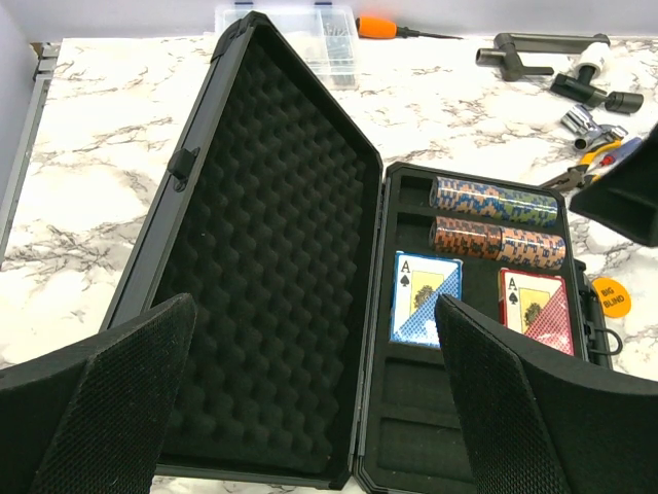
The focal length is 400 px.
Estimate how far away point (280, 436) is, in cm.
30.5
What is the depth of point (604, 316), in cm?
43.9
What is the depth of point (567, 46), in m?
0.655
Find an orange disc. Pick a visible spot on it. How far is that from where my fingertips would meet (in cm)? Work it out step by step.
Where the fingertips would meet: at (314, 303), depth ~ 14.9 cm
Orange disc: at (615, 298), depth ~ 46.5 cm
Ahead = object depth - fingertip depth = 46.5 - 14.9 = 31.6 cm
Right of the fingertips ~ 33.7 cm
Down from the fingertips ~ 3.6 cm
Total distance = sqrt(ahead**2 + right**2 + down**2) = sqrt(31.6**2 + 33.7**2 + 3.6**2) = 46.3 cm
